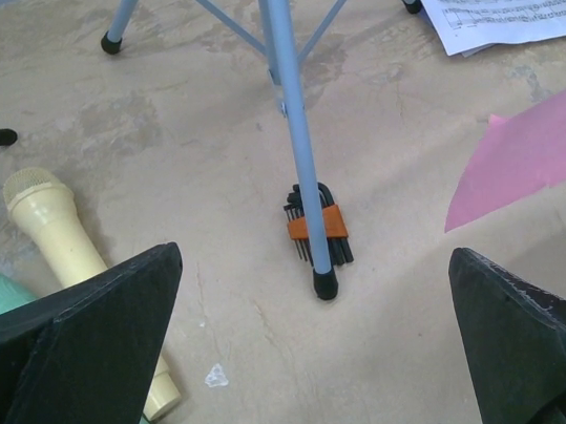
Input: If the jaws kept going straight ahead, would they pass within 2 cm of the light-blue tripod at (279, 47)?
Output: no
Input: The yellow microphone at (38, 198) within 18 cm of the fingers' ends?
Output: no
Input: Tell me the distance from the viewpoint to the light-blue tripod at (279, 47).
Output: around 28.9 cm
